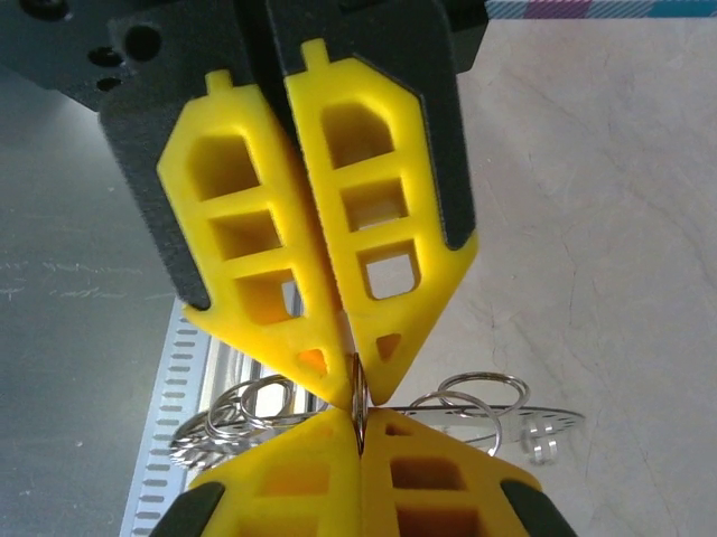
depth check: point (644, 418) vs point (668, 184), which is farther Point (668, 184).
How far are point (538, 290) and point (644, 418) from each other, in metres? Approx. 0.129 meters.
From the camera, how far is point (538, 290), in metres? Approx. 0.398 meters.
Is point (99, 280) less than 0.83 meters out from the lens? Yes.
